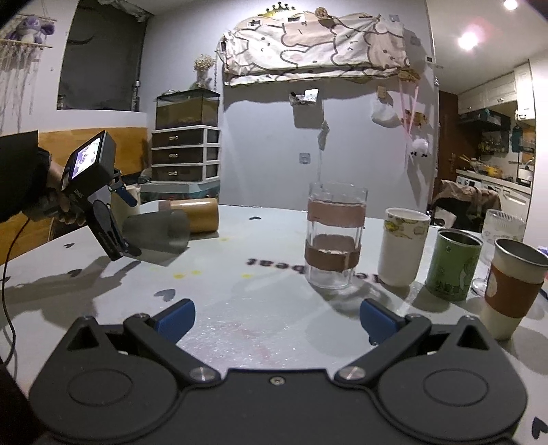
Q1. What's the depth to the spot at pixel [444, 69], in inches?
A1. It's about 72.4 in away.

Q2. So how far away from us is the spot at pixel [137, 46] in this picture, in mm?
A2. About 1189 mm from the camera.

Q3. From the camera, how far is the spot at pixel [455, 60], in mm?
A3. About 1533 mm.

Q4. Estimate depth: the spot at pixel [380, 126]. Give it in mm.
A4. 1124 mm or so.

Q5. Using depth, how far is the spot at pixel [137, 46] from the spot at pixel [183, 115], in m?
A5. My estimate is 0.844 m.

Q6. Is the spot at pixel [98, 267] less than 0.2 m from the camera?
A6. No

